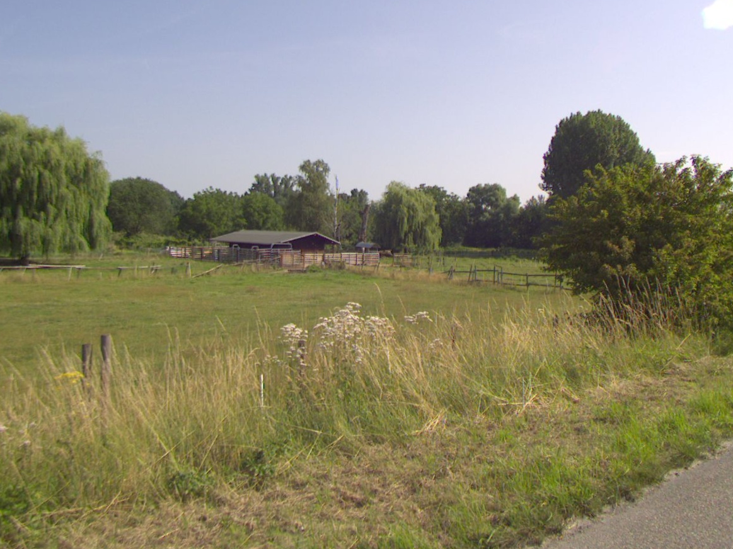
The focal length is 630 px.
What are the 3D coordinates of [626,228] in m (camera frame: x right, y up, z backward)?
(5.22, 0.91, -12.63)

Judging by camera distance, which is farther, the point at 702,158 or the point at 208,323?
the point at 208,323

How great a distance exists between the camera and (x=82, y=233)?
2314 inches

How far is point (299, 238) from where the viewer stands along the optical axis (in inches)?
2928

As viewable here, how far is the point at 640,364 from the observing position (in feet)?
28.9

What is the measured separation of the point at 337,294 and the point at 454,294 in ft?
23.9

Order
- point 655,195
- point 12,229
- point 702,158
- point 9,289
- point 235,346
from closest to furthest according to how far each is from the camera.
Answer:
point 655,195 < point 702,158 < point 235,346 < point 9,289 < point 12,229

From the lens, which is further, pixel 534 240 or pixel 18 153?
pixel 18 153

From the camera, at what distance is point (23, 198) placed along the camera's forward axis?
174ft

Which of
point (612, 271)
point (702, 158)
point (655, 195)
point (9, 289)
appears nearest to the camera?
point (612, 271)

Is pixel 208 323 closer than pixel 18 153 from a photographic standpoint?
Yes

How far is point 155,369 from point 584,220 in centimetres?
1016

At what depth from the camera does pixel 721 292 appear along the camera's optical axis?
39.3 ft

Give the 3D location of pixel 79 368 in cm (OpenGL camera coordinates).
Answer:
(-680, -214, -1479)

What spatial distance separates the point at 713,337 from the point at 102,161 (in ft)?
186

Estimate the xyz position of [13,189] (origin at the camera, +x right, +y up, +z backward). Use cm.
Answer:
(-2992, 697, -5225)

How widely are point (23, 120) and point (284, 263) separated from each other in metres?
28.4

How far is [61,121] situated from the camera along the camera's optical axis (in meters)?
56.2

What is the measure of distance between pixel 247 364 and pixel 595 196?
8.71 metres

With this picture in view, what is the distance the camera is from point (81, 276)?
4573 centimetres

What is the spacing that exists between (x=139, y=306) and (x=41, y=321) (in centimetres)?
587

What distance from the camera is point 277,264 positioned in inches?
2602

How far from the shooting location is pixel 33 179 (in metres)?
51.9
